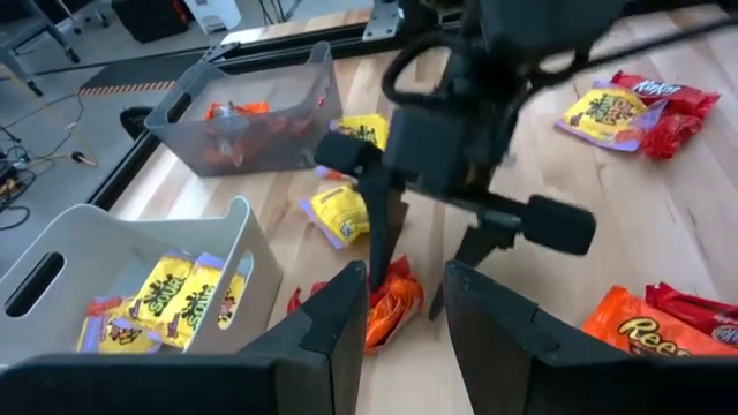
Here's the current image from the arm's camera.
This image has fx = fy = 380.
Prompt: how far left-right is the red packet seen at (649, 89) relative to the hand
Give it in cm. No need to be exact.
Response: Probably 25 cm right.

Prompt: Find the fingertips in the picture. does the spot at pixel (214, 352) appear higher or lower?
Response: In the picture, the spot at pixel (214, 352) appears lower than the fingertips.

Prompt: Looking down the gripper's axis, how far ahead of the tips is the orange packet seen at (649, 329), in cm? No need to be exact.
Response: 8 cm in the pointing direction.

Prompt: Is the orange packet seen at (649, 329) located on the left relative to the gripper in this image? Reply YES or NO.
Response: NO

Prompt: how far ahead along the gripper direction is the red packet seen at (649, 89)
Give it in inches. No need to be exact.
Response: Roughly 11 in ahead of the tips.

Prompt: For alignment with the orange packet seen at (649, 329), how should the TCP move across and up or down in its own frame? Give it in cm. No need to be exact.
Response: It's 15 cm right and 8 cm down.

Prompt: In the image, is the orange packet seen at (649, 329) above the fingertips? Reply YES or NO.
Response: NO.

